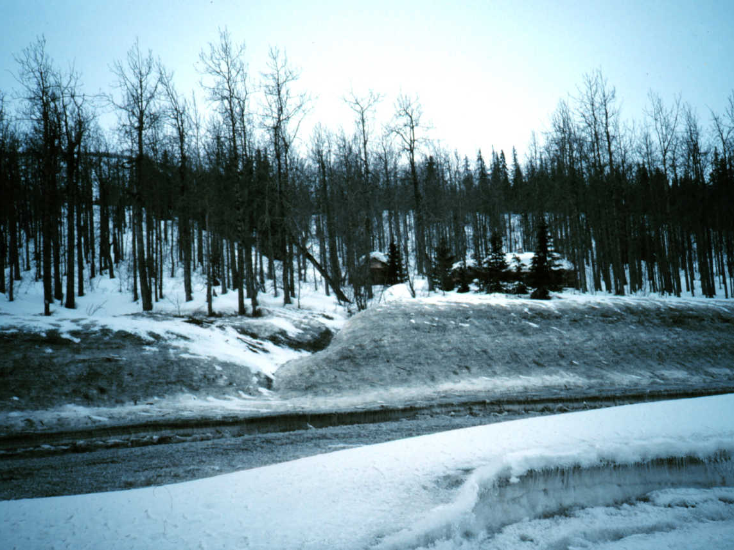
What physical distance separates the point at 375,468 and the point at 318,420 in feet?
18.1

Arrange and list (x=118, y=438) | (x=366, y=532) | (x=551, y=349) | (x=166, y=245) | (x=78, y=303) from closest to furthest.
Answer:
(x=366, y=532), (x=118, y=438), (x=551, y=349), (x=78, y=303), (x=166, y=245)

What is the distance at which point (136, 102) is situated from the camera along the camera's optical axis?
73.0ft

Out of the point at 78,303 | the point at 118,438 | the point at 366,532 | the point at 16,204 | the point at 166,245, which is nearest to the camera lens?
the point at 366,532

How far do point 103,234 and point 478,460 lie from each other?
1500 inches

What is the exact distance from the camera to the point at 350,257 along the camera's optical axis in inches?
932

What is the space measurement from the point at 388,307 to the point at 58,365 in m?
10.6

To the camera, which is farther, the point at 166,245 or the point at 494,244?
the point at 166,245

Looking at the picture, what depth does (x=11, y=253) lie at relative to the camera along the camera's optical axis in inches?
1099

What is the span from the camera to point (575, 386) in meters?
13.3

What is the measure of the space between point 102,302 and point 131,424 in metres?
19.5

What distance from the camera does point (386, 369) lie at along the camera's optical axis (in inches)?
545

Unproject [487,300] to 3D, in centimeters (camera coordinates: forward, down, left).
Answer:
(1837, 107, -499)

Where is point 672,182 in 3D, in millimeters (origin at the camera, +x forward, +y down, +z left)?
(29866, -6338, -20971)

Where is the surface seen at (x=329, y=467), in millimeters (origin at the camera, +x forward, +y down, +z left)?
(4606, 1972, 376)

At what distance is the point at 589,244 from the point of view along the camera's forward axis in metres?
31.5

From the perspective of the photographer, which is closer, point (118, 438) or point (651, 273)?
point (118, 438)

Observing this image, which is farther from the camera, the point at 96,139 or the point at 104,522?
the point at 96,139

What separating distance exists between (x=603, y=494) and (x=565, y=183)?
28.2 m

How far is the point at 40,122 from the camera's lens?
20.6m

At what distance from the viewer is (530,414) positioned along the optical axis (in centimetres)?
953

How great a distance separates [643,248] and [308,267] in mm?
34109

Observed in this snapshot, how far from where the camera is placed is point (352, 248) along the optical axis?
2460 cm
